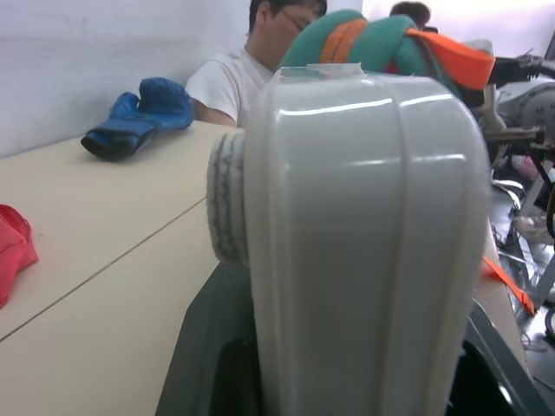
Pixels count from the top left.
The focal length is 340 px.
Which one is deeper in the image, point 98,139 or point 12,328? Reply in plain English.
Ranking point 12,328 and point 98,139 by depth, the farther comes out as point 98,139.
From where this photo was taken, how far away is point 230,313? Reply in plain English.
The estimated depth of point 230,313 from the camera is 6.2 centimeters.
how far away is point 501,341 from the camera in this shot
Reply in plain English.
Point 501,341 is at a depth of 6.4 centimeters.
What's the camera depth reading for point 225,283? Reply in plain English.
Measured from the camera, point 225,283 is 6.8 centimeters away.
